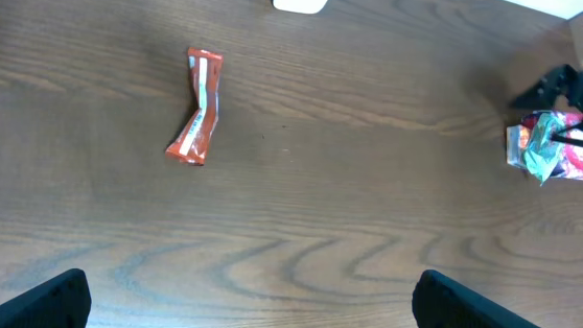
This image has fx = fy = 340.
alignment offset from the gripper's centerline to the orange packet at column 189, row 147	left 0.08 m; down 0.09 m
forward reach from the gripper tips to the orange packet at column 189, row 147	0.33 m
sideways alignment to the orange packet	left 0.08 m
